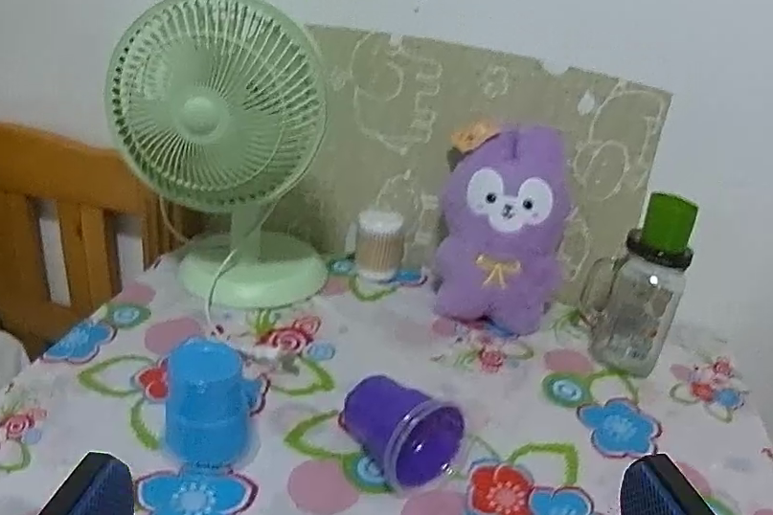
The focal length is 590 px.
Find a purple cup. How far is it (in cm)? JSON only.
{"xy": [382, 412], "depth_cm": 41.4}
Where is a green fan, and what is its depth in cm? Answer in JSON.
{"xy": [217, 100], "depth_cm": 48.3}
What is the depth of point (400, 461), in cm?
43.4
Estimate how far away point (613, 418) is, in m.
0.52
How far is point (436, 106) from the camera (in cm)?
66.0
